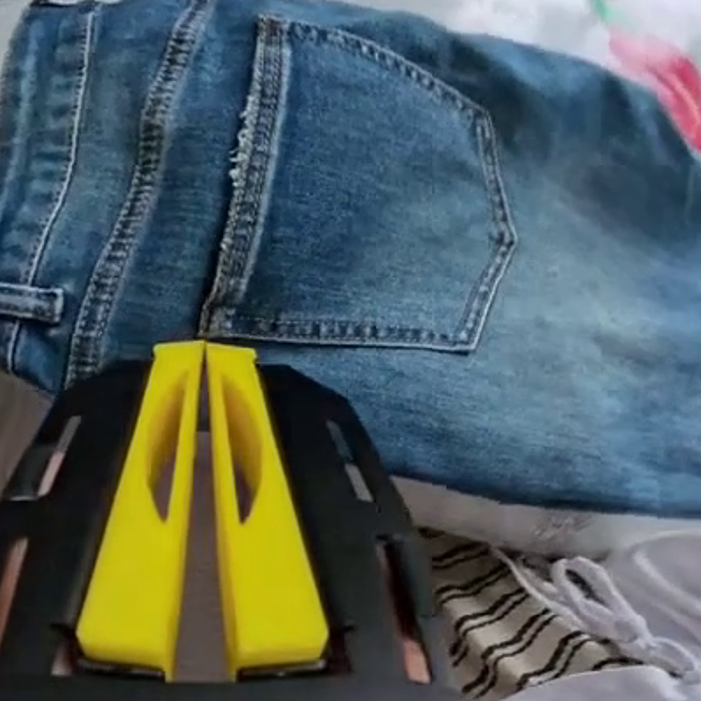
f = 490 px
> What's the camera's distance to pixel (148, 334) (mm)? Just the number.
217
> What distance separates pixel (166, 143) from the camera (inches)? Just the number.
9
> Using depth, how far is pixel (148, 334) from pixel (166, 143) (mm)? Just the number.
101
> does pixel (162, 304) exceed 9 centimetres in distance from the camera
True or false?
True
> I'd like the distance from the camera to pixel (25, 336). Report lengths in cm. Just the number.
20
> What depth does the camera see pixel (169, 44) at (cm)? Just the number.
23
